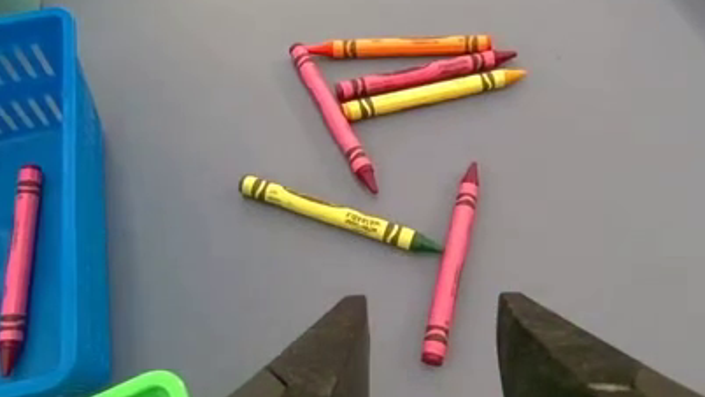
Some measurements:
The forward distance from the fingertips along the gripper's axis to the yellow crayon near 362,109 is 17.2 cm.
Along the tool axis, the pink crayon near 435,343 sits beyond the tool tip by 9.1 cm.
Relative to where the gripper currently aims, the pink crayon near 435,343 lies 1.1 cm right and 5.8 cm down.
The gap between the jaw tips and the red crayon near 30,183 is about 21.1 cm.
In the eye-in-hand camera, the up/down gap between the gripper's aim and the yellow crayon near 362,109 is 1.7 cm up.
To reach the yellow crayon near 362,109, the hand has to go left.
